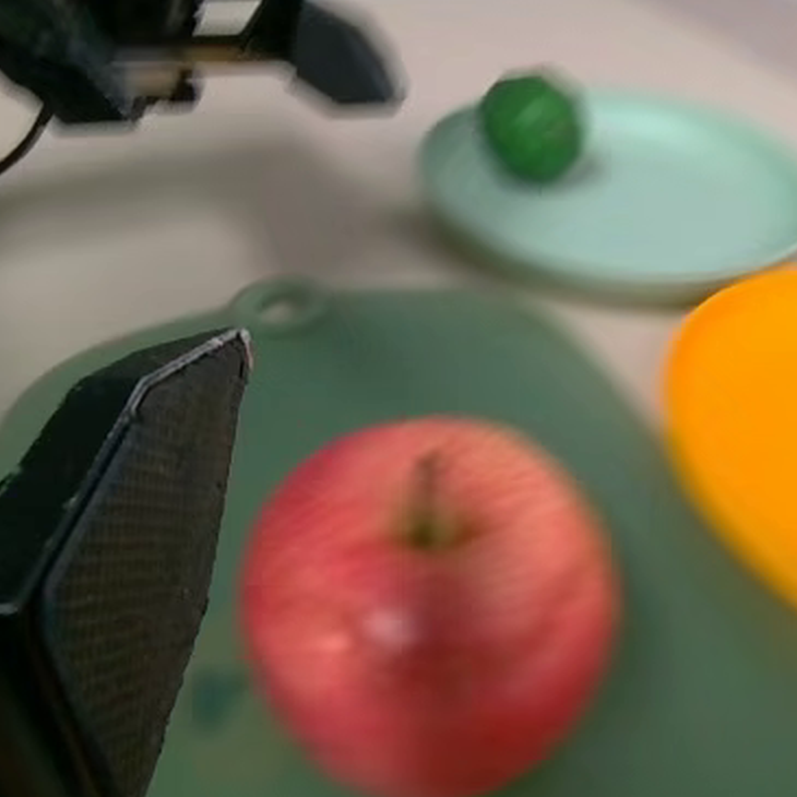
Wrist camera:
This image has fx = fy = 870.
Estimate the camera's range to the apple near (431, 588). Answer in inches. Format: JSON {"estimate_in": 6.4}
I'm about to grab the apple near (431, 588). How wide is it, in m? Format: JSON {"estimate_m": 0.076}
